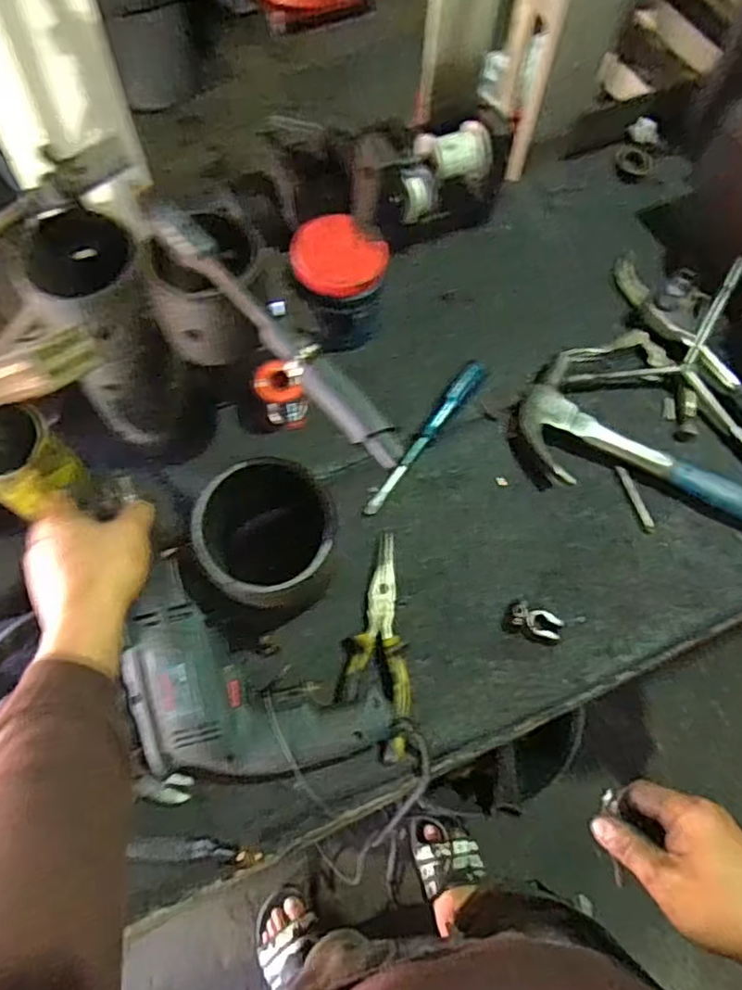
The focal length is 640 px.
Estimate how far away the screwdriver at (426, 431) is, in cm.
64.8
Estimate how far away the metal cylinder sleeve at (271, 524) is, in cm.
55.4
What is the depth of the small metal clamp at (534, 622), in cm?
59.6
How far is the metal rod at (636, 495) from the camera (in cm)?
63.8
